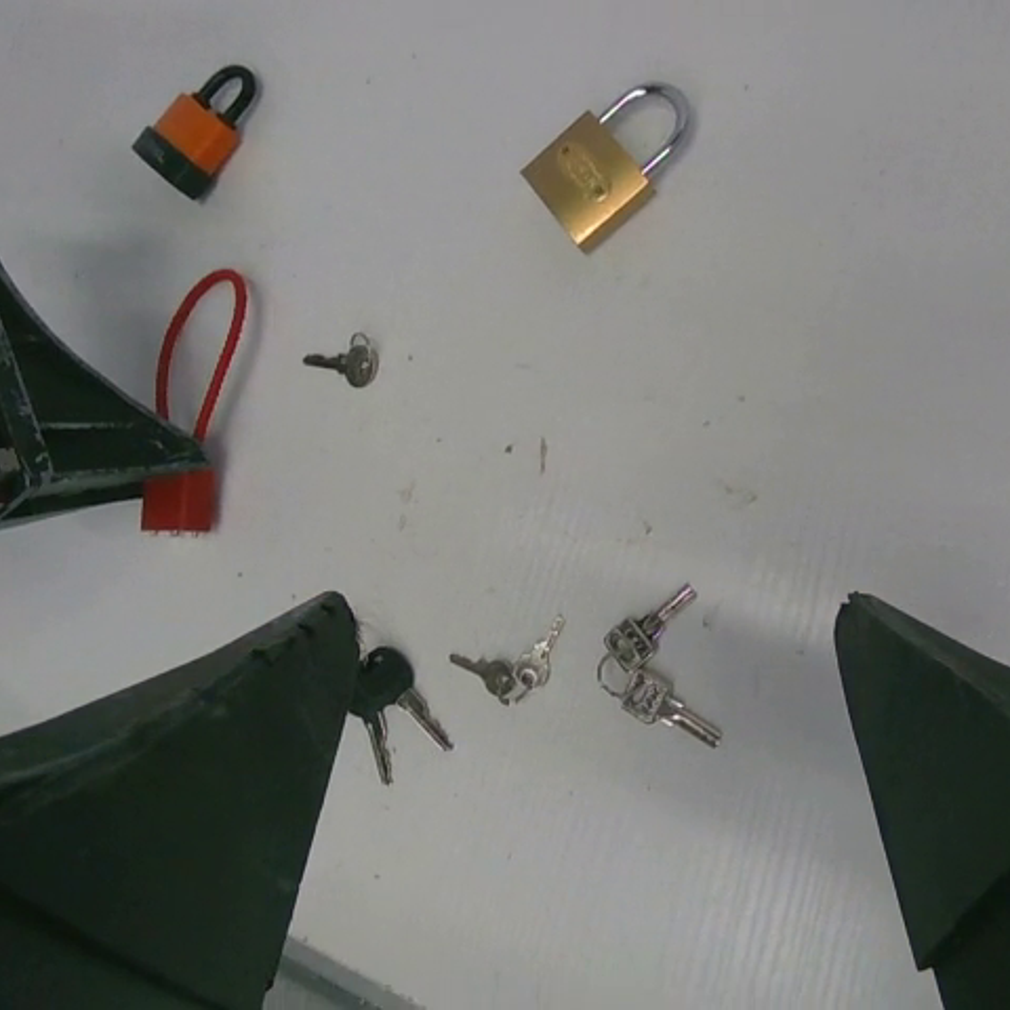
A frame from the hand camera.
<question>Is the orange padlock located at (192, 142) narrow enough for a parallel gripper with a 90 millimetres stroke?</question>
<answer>Yep.</answer>
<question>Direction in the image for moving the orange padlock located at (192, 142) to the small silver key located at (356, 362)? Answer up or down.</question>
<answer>down</answer>
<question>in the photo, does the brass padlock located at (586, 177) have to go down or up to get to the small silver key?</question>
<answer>down</answer>
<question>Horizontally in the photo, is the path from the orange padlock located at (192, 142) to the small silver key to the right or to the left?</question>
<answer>right</answer>
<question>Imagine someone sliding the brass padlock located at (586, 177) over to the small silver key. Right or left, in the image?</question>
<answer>left</answer>
